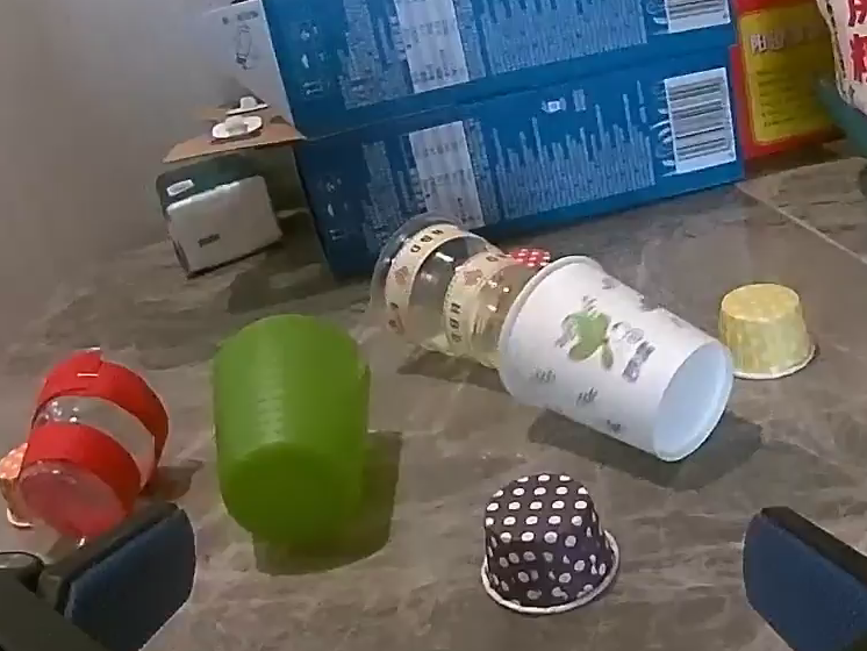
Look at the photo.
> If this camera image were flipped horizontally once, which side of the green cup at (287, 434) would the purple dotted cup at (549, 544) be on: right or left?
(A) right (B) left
B
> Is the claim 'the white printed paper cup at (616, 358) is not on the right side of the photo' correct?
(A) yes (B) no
B
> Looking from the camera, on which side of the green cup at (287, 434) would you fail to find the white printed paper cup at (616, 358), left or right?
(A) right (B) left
B
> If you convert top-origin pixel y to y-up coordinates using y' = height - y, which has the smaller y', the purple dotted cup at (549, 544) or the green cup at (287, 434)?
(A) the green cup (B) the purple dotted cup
B
